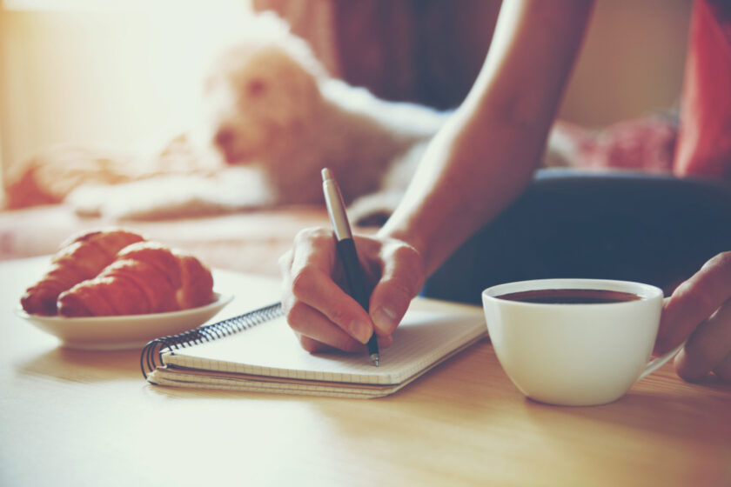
**Judging by the image, how wide do you think the croissant at (142, 283) is? A rough figure will do. Tell me briefly.**
Best guess: 50mm.

**Judging by the image, how wide do you think the black pen at (348, 251) is? A rough figure will do. Tell me briefly.**
Best guess: 11mm.

**Can u tell how long the spiral notebook is
A rough figure will do. Tell me briefly.**
Best guess, 214mm.

**Tell me the distance from the viewpoint to the wire spiral. A rough figure will do. Answer in a sentence.**
I'd say 667mm.

